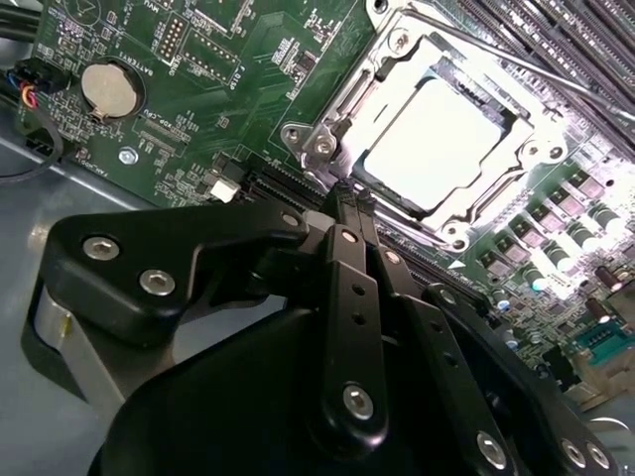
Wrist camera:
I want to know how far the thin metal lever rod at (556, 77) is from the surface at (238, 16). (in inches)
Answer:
4.6 in
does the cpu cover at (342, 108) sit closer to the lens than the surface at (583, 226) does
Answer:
Yes
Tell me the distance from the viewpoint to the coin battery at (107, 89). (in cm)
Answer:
14.4 cm
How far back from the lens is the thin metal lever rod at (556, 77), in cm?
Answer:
14.4 cm
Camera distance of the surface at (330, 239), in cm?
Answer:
11.4 cm
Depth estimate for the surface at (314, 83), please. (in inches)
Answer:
5.8 in
